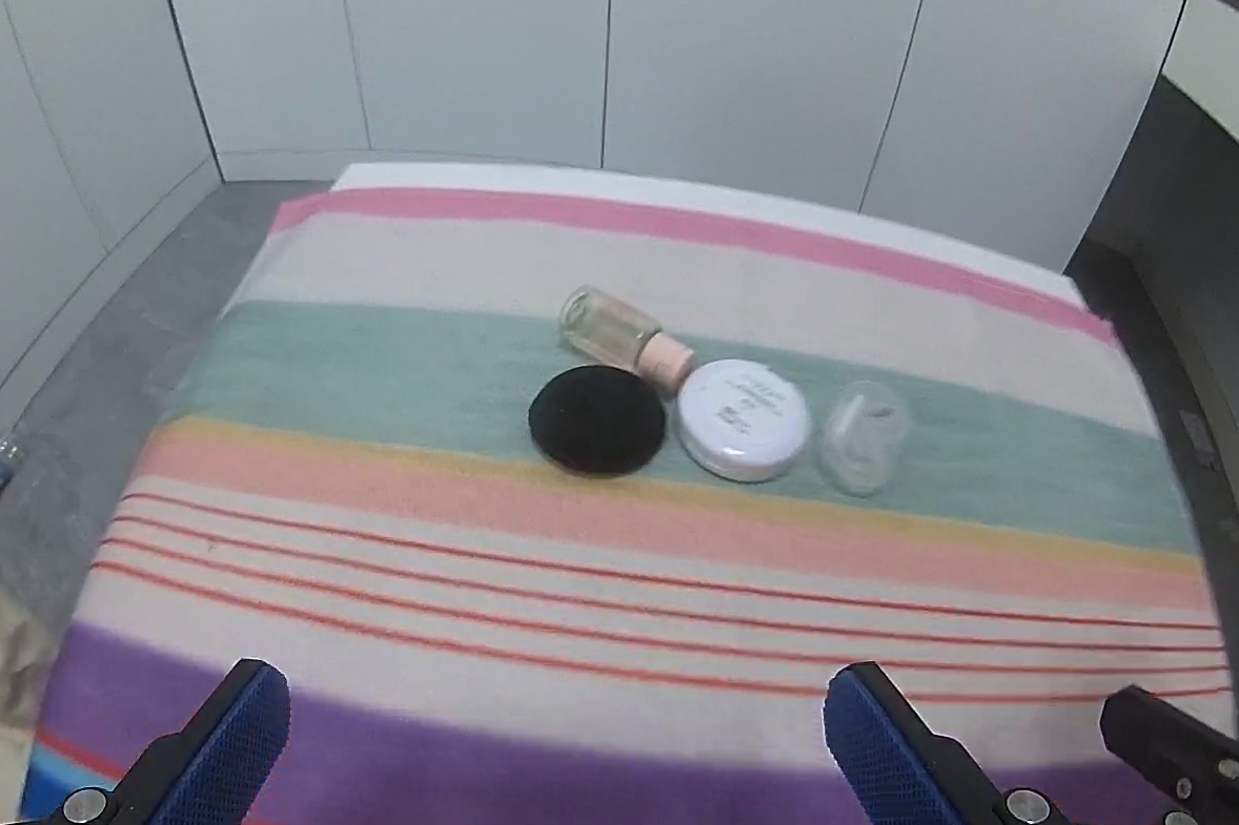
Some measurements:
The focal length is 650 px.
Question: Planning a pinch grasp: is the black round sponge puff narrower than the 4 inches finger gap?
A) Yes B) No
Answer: A

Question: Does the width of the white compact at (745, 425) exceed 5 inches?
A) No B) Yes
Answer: A

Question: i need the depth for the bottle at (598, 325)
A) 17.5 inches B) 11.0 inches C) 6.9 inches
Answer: B

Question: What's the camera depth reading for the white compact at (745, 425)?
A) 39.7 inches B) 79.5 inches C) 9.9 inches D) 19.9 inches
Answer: C

